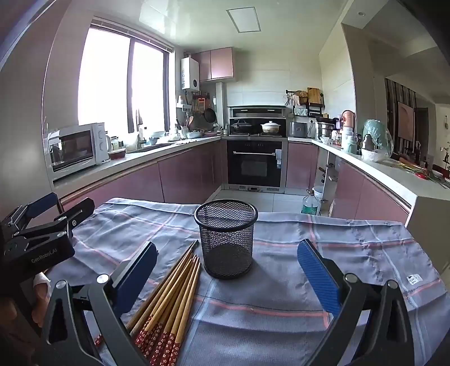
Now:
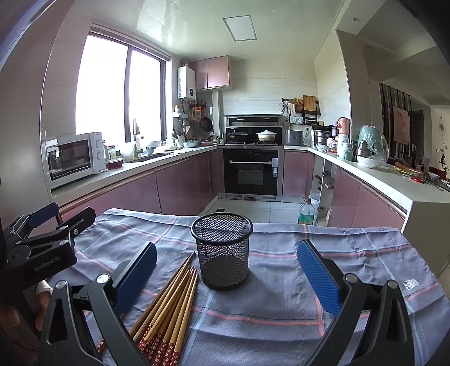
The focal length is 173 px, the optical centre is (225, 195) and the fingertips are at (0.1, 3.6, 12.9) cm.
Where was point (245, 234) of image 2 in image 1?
[249, 221]
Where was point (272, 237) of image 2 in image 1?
[276, 226]
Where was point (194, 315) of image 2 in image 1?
[196, 304]
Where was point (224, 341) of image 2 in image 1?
[227, 332]
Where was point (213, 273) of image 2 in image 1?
[216, 261]
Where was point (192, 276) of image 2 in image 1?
[195, 265]
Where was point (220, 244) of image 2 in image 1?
[224, 231]
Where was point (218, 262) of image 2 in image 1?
[222, 250]
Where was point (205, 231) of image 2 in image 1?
[209, 218]
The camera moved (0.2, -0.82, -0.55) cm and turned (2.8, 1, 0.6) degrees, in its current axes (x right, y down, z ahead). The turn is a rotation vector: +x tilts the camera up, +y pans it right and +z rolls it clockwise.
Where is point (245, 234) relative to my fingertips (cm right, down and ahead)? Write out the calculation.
In image 1: (249, 221)
Lens distortion: small
Corrected for the turn = (249, 221) rotated by (-2.8, -1, -0.6) degrees = (246, 229)
Disparity in y = 229 - 234 = -5 px, too small to triangulate
Depth by eye ~ 22.3 cm
Right of the camera = (x - centre x) * depth / focal length = (245 - 225) * 22.3 / 173 = 2.6 cm
Down from the camera = (y - centre y) * depth / focal length = (234 - 195) * 22.3 / 173 = 5.0 cm
Offset = (right, down, depth) - fingertips = (2.6, 5.0, 22.3) - (0.1, 3.6, 12.9) = (2.5, 1.4, 9.4) cm
Between the fingers? no
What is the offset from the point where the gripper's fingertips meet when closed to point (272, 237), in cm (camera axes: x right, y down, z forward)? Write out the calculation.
In image 1: (276, 226)
Lens distortion: small
Corrected for the turn = (276, 226) rotated by (-2.8, -1, -0.6) degrees = (274, 234)
Disparity in y = 234 - 237 = -3 px, too small to triangulate
Depth by eye ~ 36.5 cm
Right of the camera ~ 10.4 cm
Down from the camera ~ 9.4 cm
Offset = (right, down, depth) - fingertips = (10.4, 9.4, 36.5) - (0.1, 3.6, 12.9) = (10.3, 5.8, 23.6) cm
Between the fingers? no
